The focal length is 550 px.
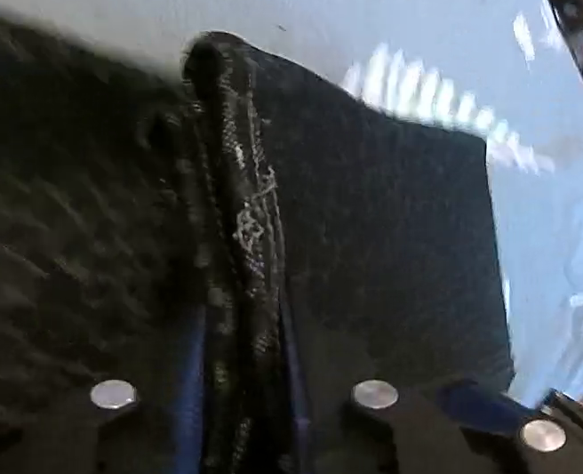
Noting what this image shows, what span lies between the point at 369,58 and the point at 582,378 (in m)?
0.396

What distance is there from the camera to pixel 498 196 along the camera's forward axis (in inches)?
16.44

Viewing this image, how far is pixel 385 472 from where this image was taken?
72 mm

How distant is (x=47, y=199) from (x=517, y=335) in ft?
1.195

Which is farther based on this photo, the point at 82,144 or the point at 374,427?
the point at 82,144

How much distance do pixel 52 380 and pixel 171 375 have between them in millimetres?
83

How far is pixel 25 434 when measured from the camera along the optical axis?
68 mm

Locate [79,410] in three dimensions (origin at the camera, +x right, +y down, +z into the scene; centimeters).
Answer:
(-3.1, 2.7, 7.5)

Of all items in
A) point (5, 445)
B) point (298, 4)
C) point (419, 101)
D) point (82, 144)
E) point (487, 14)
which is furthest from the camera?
point (487, 14)

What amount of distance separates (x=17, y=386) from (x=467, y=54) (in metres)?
0.463

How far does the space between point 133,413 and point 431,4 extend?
463 millimetres

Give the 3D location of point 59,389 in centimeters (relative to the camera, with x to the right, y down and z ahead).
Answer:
(-6.8, 4.8, 15.0)

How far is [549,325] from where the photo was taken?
17.75 inches

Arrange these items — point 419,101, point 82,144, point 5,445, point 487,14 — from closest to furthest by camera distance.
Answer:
1. point 5,445
2. point 82,144
3. point 419,101
4. point 487,14

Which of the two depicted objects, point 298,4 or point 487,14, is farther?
point 487,14

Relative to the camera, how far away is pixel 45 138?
164mm

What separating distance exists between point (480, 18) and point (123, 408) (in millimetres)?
566

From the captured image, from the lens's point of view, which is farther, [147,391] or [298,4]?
[298,4]

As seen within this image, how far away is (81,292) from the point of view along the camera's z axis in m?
0.163

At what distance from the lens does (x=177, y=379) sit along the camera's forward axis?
0.086m

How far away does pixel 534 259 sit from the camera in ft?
1.464

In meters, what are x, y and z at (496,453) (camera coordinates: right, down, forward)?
(0.031, 0.034, 0.075)

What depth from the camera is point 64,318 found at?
158 mm
